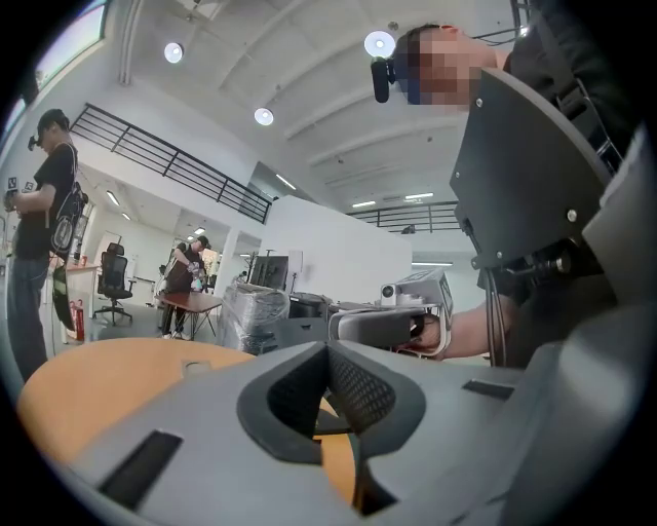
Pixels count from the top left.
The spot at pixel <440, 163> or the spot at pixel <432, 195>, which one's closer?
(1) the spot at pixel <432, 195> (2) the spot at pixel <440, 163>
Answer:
(2) the spot at pixel <440, 163>
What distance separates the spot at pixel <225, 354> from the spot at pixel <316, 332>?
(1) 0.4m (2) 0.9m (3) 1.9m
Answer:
(2) 0.9m
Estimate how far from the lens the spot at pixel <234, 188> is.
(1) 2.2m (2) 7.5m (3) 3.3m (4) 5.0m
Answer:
(4) 5.0m
